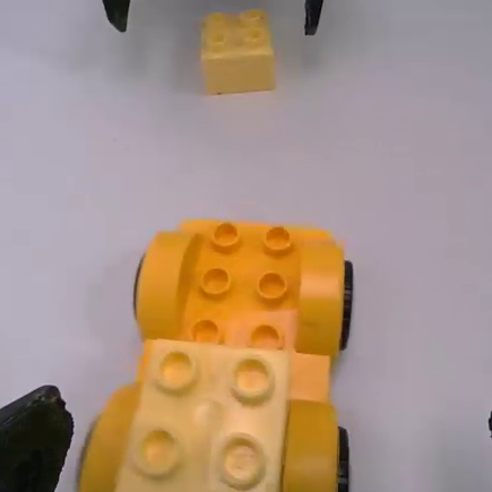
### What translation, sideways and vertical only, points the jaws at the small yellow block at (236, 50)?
17 millimeters left; 67 millimeters up.

